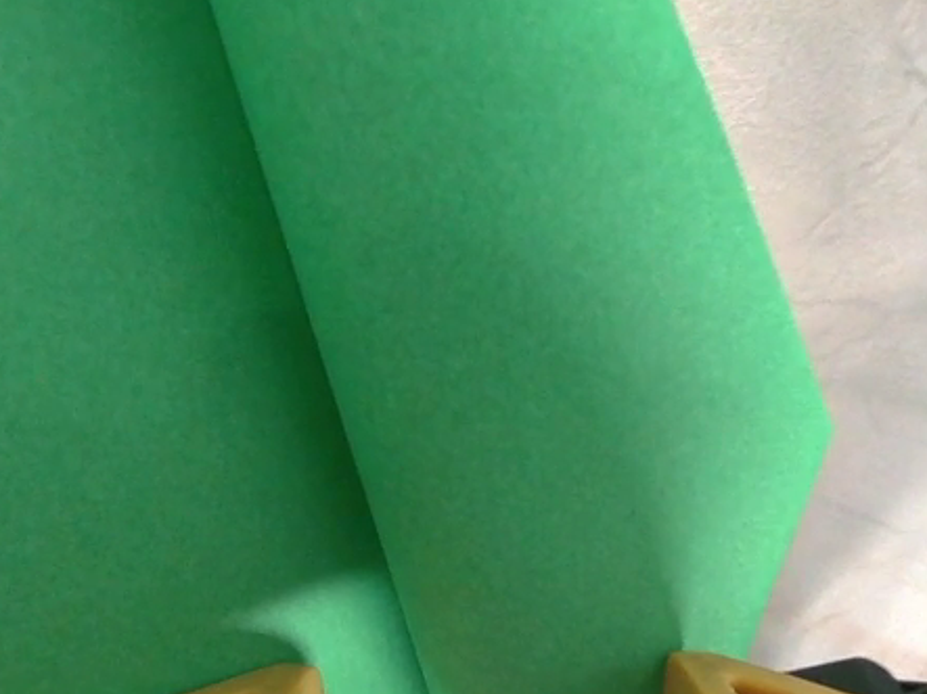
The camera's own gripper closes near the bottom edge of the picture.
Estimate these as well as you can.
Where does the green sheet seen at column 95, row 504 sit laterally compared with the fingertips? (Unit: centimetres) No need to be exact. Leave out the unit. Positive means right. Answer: -3
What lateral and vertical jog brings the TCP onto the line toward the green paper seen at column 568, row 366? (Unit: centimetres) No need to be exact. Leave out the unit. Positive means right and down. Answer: (1, -4)
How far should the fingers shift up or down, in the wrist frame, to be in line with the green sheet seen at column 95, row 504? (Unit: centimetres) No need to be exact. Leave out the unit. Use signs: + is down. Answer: -3
